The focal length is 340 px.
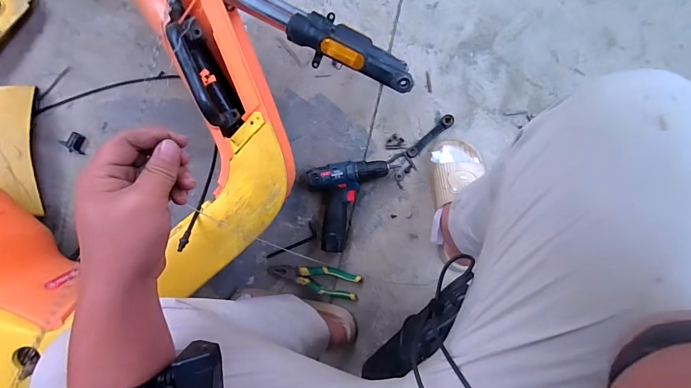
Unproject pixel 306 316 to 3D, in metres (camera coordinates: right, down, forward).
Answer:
(-0.075, 0.235, 0.646)

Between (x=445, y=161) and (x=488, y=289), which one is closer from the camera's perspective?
(x=488, y=289)

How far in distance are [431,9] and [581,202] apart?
0.690m

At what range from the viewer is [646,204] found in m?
0.246

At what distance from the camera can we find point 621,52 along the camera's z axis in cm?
76.0

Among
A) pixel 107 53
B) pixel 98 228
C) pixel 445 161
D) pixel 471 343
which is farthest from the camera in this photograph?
pixel 107 53

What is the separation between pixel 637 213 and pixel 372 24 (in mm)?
708

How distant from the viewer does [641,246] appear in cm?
24.9

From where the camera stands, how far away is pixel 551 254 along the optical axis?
0.929ft

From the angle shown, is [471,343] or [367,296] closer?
[471,343]

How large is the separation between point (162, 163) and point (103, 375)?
0.166m

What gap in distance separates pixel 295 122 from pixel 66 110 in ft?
1.962

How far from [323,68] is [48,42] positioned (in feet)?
2.418

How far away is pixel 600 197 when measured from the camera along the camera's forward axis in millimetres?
256

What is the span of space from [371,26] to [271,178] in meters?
0.502

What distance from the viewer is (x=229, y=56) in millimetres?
491

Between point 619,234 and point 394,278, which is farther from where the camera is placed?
point 394,278

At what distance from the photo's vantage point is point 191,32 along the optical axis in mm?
487

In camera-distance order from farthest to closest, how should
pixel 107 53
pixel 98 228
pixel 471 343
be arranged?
pixel 107 53
pixel 471 343
pixel 98 228

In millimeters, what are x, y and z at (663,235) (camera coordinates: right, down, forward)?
(230, 30, 245)

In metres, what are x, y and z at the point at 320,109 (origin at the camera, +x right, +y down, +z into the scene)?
(-0.059, -0.203, 0.808)

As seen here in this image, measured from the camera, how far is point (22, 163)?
0.790 meters

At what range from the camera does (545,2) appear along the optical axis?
2.557 ft
